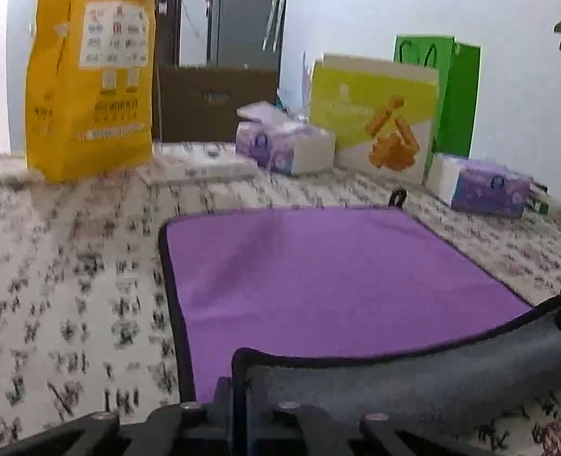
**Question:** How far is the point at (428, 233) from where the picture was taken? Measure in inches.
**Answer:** 16.5 in

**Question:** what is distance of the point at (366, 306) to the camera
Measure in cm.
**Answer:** 27.1 cm

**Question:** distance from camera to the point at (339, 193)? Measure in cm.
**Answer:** 53.5 cm

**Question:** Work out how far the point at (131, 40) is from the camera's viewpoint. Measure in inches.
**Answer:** 19.2 in

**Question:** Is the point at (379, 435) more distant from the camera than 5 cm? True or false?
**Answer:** true

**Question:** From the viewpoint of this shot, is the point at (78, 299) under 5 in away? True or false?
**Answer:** false

